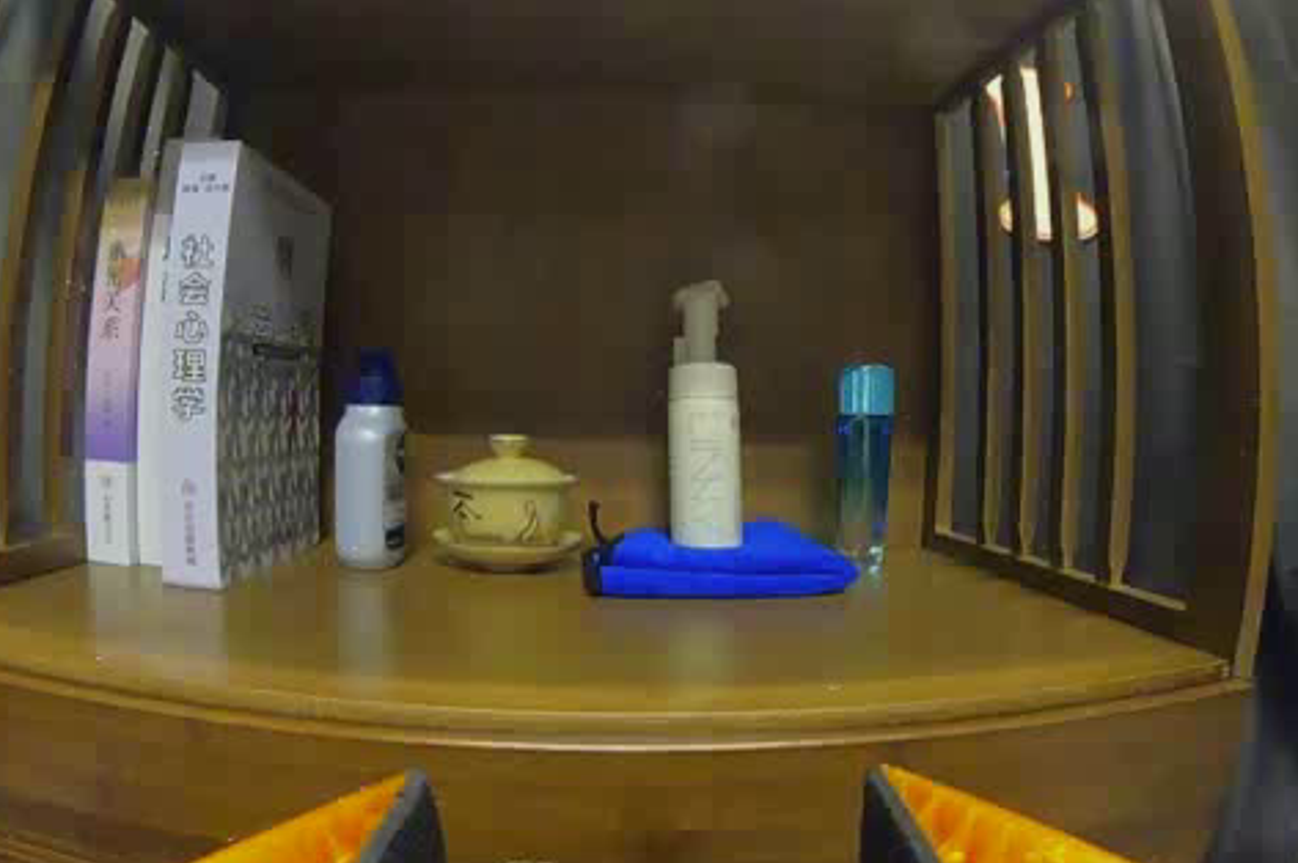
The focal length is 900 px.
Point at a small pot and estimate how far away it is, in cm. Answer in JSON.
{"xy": [507, 496], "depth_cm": 48.1}
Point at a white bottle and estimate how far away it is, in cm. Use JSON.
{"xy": [702, 377], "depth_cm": 53.1}
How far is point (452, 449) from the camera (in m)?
0.60
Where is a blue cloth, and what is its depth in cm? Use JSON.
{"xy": [655, 570], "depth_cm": 44.4}
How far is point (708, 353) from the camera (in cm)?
55.1
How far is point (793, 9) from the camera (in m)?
0.46
